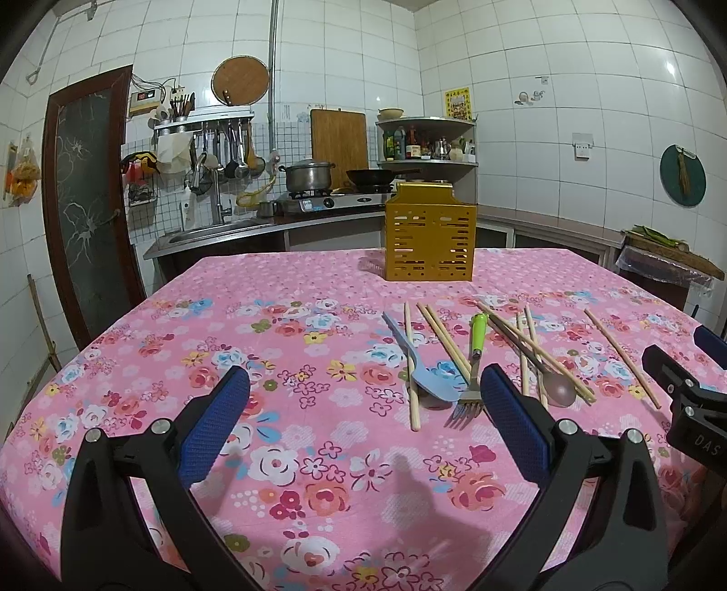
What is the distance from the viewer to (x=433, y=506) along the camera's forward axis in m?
0.123

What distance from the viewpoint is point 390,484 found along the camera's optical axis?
0.462ft

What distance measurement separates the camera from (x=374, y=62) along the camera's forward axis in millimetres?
1666

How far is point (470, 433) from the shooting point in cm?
17.3

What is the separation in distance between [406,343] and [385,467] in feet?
0.461

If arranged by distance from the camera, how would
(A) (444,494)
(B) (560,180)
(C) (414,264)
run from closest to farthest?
(A) (444,494) < (C) (414,264) < (B) (560,180)

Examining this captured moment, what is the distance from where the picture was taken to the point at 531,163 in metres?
1.476

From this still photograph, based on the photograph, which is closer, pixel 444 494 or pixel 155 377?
pixel 444 494

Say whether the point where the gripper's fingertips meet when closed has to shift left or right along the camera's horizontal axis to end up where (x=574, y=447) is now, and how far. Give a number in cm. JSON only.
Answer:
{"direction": "right", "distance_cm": 5.6}

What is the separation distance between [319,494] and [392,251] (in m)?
0.379

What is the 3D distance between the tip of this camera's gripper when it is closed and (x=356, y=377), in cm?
12.0

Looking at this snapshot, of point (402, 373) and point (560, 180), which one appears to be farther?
point (560, 180)

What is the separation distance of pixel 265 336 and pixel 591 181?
1843 mm

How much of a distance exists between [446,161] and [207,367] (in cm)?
194.3

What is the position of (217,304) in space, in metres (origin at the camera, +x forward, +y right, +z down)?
(0.383, -0.219, 0.022)

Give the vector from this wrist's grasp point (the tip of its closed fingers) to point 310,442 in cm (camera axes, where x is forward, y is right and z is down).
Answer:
(4.4, -3.7, 7.2)

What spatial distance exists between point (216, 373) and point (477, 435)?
23.6 cm

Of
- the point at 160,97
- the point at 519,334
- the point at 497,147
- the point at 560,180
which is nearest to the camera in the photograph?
the point at 519,334

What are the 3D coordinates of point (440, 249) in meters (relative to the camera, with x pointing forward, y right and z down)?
(0.450, 0.127, -0.067)

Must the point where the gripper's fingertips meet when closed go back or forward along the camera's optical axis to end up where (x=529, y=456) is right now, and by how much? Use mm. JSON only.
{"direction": "back", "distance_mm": 70}

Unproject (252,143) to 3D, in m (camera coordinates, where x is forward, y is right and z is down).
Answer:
(1.401, -0.653, -0.861)

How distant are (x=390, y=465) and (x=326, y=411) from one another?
6.9 cm

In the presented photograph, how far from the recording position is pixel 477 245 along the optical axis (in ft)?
4.676

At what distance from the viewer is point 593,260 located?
35.24 inches

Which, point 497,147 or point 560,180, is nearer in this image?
point 560,180

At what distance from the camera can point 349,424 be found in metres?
0.191

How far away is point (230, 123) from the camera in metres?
1.249
